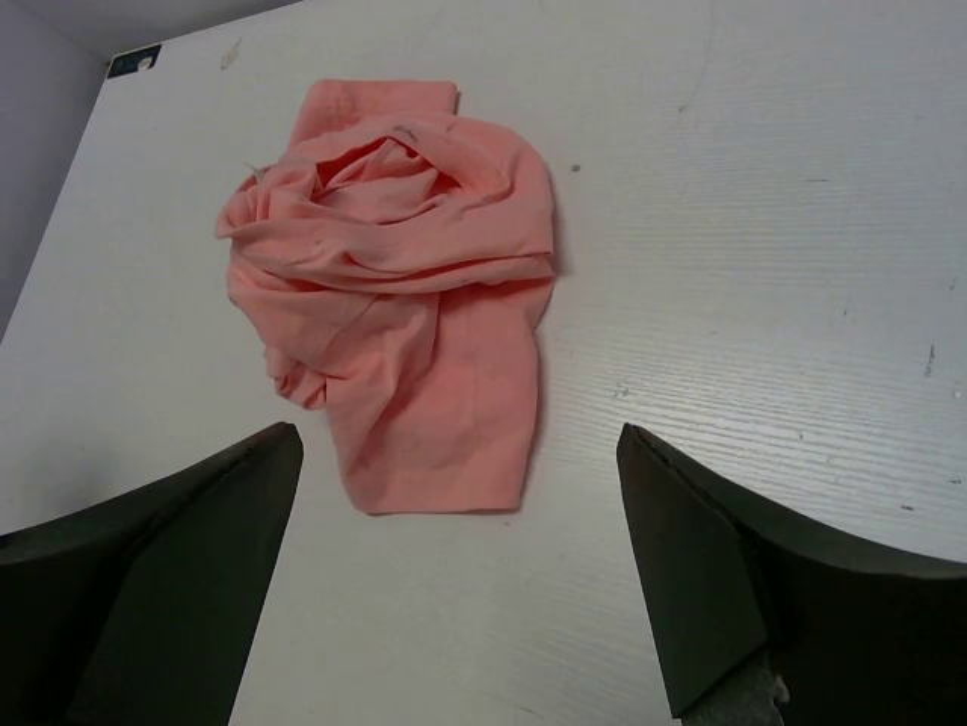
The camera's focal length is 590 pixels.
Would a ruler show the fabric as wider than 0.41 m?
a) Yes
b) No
b)
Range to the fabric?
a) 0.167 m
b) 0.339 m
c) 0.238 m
b)
